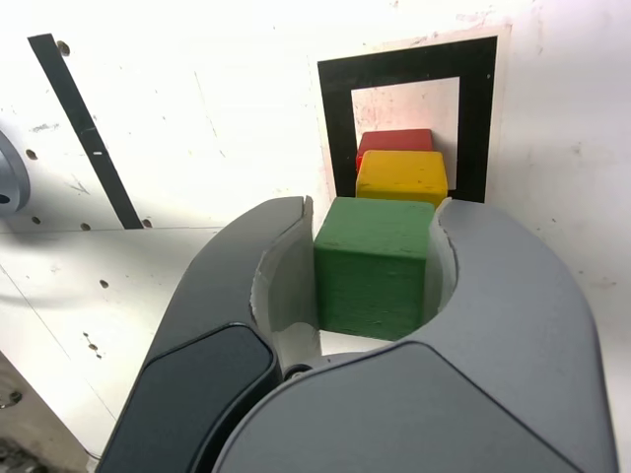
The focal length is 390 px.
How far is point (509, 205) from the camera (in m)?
0.250
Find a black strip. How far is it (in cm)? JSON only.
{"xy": [44, 48], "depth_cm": 25.4}
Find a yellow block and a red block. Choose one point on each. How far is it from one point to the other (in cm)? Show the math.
Yellow block: at (390, 174), depth ≈ 18.2 cm
Red block: at (395, 140), depth ≈ 22.7 cm
Difference in the image plane ≈ 3.0 cm
Depth difference = 22.7 - 18.2 = 4.5 cm
Total distance = sqrt(difference in the image plane^2 + depth difference^2) = sqrt(3.0^2 + 4.5^2) = 5.4 cm
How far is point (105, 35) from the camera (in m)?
0.241
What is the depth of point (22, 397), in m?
2.212
